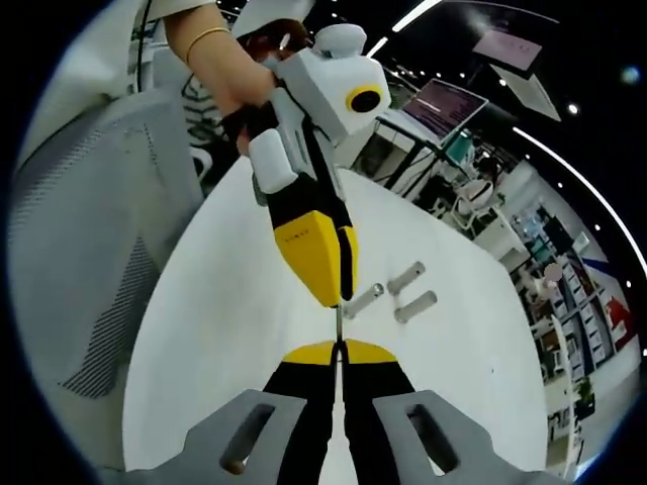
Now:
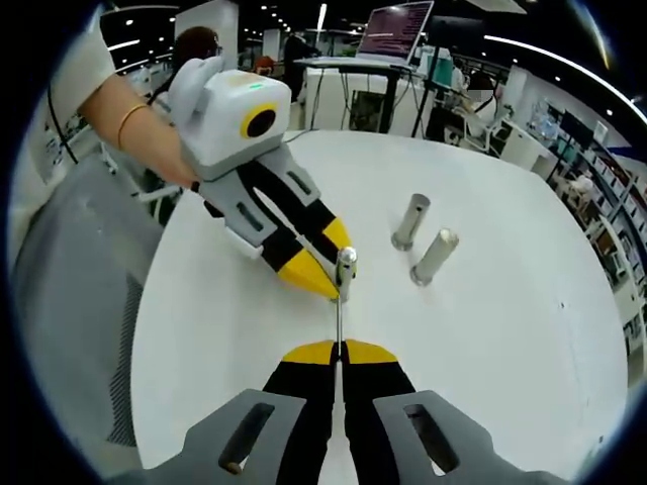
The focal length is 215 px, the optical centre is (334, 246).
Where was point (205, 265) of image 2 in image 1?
[246, 252]
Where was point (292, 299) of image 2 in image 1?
[316, 305]
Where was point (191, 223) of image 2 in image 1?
[231, 205]
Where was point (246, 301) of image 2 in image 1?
[280, 296]
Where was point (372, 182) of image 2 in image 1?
[380, 235]
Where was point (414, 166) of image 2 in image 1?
[411, 232]
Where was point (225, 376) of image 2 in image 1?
[253, 353]
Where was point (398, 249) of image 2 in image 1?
[390, 293]
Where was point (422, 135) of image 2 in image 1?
[413, 196]
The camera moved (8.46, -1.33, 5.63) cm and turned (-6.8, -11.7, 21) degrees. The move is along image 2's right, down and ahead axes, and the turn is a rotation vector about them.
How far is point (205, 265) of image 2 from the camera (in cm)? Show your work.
In image 1: (246, 252)
Lens distortion: too large to triangulate
Estimated depth ≈ 19.4 cm
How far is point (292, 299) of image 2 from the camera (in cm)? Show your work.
In image 1: (316, 305)
Lens distortion: small
Corrected for the turn = (316, 305) rotated by (6.8, 11.7, -21) degrees = (377, 274)
Parallax in x = 377 − 292 = 85 px
Pixels from centre = 377 − 334 = 43 px
Depth = (focal length × move right − pixels from centre × move ahead) / parallax = (215 × 8.46 − 43 × 5.63) / 85 = (1818.9 − 242.09) / 85 = 1576.81 / 85 = 18.6 cm
